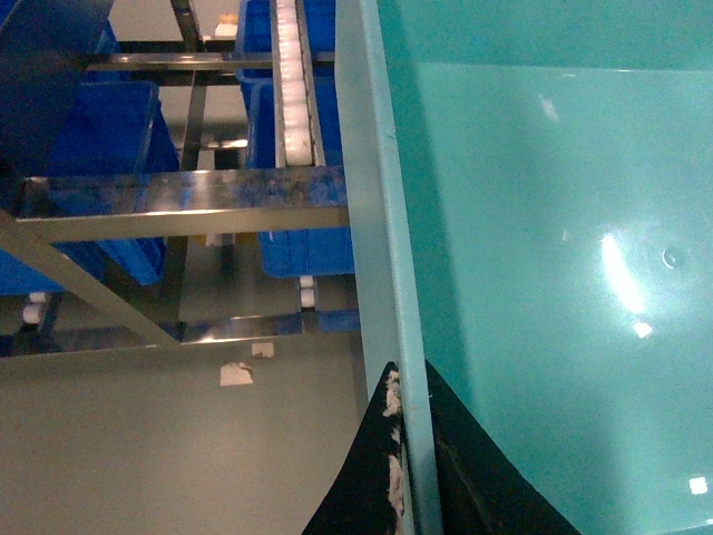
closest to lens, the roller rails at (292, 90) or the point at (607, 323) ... point at (607, 323)
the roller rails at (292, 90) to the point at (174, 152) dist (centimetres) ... 50.5
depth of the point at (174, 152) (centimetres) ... 83.6
